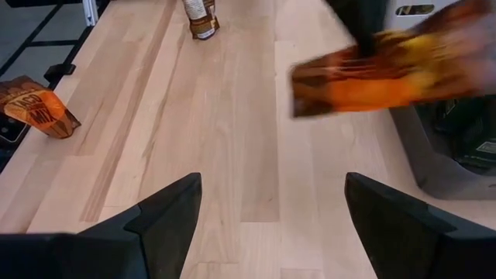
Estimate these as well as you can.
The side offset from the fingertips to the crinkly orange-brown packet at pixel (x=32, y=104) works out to 316 millimeters left.
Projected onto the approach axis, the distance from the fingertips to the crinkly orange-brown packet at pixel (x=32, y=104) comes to 248 millimeters.
